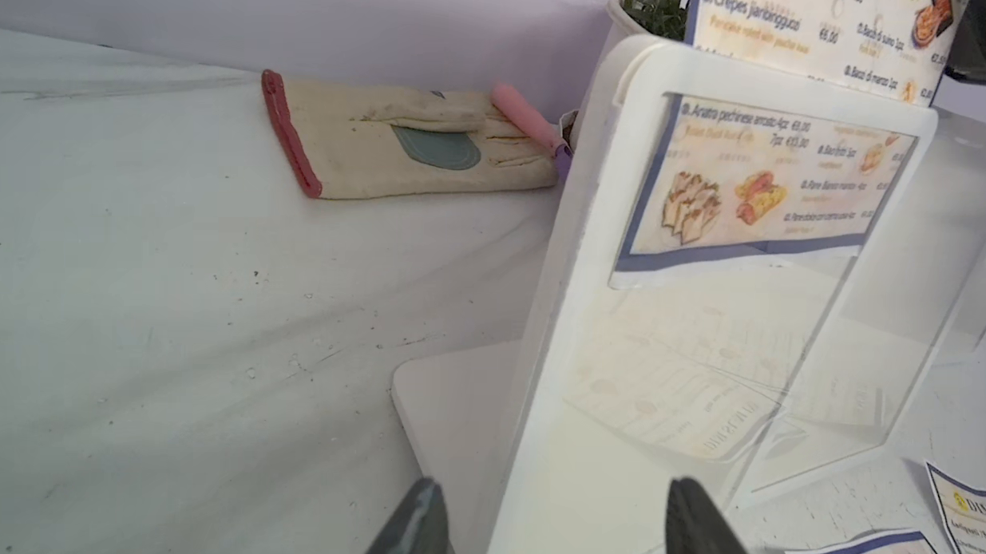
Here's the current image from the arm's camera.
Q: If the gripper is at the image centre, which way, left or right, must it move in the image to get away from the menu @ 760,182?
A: Left.
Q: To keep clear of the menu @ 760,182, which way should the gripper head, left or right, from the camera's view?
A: Left.
